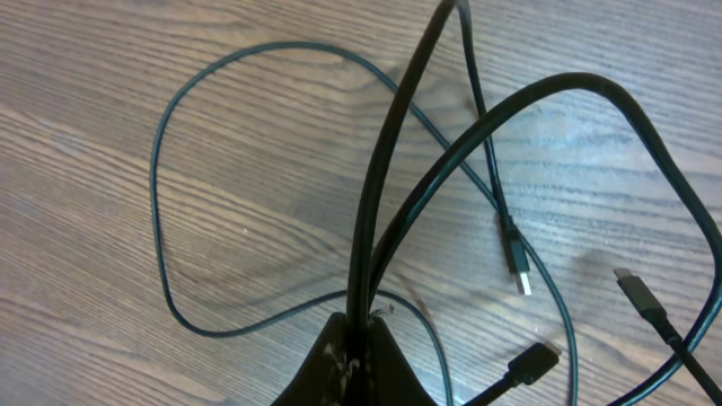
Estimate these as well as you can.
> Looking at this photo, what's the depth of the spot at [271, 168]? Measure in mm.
268
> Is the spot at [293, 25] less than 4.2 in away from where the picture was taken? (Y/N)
N
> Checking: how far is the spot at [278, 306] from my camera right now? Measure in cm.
27.8
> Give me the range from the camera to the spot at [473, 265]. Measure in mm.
245
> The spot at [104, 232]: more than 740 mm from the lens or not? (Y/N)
N
